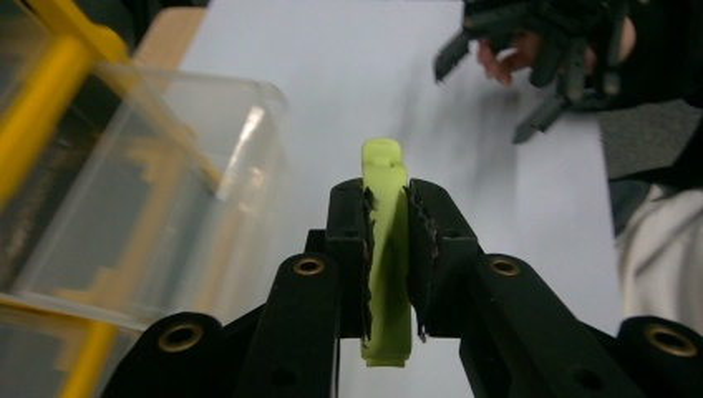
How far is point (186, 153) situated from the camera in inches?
9.55

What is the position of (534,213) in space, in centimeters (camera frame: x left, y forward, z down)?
(-17.1, 33.4, 1.3)

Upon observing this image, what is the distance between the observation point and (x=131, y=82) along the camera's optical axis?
0.189 meters

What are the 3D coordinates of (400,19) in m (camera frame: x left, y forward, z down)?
(-0.063, 0.464, -0.233)

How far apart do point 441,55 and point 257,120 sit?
18.3cm

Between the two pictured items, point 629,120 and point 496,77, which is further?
point 629,120

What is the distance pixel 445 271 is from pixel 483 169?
0.309 meters

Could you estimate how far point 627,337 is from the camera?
0.188ft

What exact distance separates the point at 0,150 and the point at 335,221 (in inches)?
6.36

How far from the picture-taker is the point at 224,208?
153 millimetres

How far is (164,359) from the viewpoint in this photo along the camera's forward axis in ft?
0.175

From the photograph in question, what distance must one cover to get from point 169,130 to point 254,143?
0.087m

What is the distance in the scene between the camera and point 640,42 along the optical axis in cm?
31.5

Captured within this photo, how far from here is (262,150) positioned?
171 millimetres

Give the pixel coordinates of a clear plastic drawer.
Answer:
[156, 191]

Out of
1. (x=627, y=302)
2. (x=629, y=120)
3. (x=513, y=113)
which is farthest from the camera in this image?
(x=629, y=120)

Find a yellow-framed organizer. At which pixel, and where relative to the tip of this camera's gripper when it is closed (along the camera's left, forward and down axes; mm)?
(38, 125), offset (151, 49, -41)

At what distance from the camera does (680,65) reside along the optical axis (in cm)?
32.2

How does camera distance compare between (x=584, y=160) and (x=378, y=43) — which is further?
(x=378, y=43)
